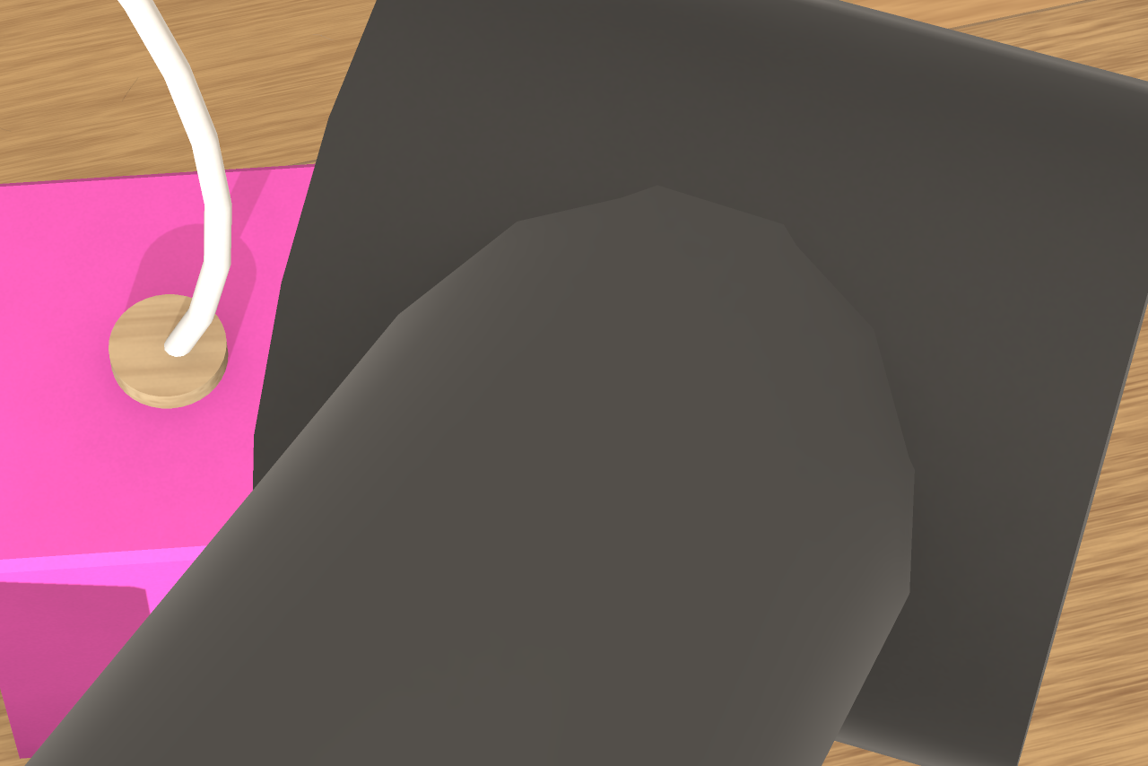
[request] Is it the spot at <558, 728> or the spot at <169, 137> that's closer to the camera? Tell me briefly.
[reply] The spot at <558, 728>, by the look of it.
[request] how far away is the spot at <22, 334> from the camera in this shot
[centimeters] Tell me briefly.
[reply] It's roughly 80.9 centimeters from the lens.
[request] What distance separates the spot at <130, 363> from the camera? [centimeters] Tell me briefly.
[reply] 80.0 centimeters.
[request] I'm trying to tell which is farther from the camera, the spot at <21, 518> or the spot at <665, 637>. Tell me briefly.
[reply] The spot at <21, 518> is more distant.
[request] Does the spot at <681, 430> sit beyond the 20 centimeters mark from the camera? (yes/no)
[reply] Yes
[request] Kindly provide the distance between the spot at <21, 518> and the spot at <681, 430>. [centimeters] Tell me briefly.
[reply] Straight line: 40.6 centimeters.
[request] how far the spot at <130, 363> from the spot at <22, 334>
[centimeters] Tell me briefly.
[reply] Around 2.5 centimeters.
